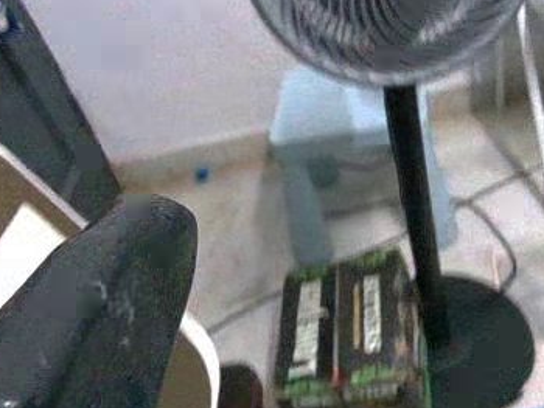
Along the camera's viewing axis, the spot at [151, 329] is 8.5 centimeters out.
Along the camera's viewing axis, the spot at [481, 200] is 118.9 centimeters out.
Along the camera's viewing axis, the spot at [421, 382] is 85.7 centimeters out.
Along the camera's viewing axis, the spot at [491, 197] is 118.8 centimeters out.
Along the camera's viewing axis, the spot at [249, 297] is 116.7 centimeters out.
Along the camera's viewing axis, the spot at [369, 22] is 54.2 centimeters out.
